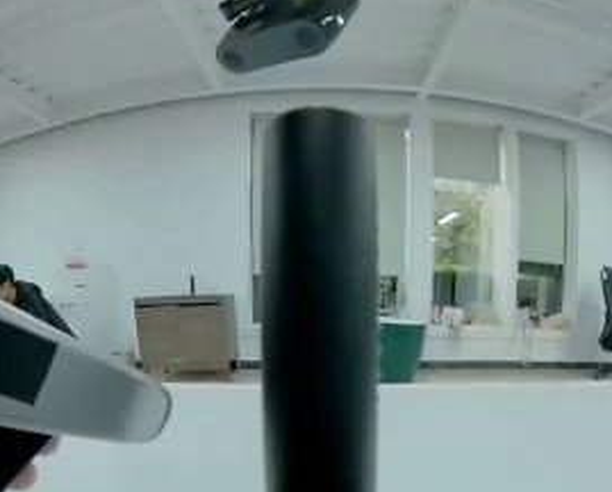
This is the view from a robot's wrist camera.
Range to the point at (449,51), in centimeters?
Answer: 256.4 centimeters
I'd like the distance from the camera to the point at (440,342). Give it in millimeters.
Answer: 3040 millimeters
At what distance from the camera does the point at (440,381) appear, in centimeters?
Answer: 257.5 centimeters
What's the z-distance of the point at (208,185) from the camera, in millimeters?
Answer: 3292 millimeters
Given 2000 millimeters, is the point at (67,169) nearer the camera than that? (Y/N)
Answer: N
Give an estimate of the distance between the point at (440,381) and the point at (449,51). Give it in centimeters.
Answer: 265.9 centimeters
